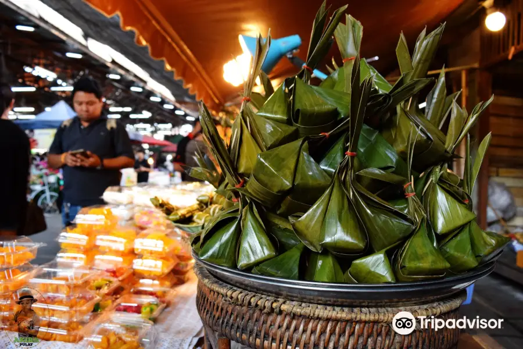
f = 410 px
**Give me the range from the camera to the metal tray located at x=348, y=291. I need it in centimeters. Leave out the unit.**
61.1

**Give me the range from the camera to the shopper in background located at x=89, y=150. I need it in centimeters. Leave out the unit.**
229.8

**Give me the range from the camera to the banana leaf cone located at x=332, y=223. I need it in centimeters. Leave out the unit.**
65.7

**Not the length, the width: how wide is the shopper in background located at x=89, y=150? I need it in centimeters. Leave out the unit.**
46.9

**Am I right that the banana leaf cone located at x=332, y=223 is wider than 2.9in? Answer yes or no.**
yes

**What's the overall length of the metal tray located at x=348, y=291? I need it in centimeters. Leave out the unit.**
44.9

